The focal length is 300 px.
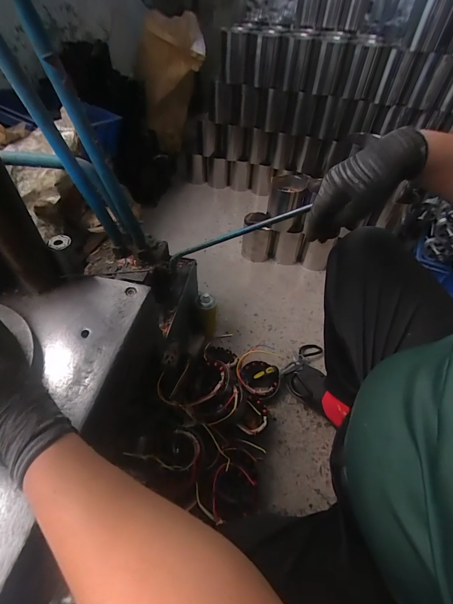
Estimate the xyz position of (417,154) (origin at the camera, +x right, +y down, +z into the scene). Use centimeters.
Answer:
(23.3, -18.0, 37.0)

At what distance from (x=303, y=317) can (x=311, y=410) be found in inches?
13.21

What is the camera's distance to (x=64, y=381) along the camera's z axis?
41.4 cm

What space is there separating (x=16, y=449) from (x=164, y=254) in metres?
0.54

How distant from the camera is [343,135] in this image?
1312mm

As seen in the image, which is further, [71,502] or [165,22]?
[165,22]

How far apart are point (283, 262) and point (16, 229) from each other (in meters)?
1.01

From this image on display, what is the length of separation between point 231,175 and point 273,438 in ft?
4.28

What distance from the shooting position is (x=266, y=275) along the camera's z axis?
3.894ft

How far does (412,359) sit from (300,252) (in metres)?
0.87

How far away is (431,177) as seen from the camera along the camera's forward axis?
38.9 cm

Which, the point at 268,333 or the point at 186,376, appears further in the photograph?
the point at 268,333

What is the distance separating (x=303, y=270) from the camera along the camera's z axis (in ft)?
4.00

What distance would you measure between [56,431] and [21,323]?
0.24 m

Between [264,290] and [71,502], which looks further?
[264,290]

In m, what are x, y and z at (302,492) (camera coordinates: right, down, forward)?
(0.179, 0.450, 0.717)

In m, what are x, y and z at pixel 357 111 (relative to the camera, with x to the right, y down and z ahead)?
(0.532, -0.772, 1.230)

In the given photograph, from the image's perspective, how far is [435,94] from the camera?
3.692 ft

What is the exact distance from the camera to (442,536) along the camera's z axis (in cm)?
23.3

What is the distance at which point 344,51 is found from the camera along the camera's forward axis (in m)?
1.11

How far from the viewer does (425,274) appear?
50.7cm

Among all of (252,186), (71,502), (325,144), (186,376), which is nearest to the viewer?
(71,502)

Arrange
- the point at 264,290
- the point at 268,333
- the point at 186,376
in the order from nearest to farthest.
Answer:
the point at 186,376 < the point at 268,333 < the point at 264,290
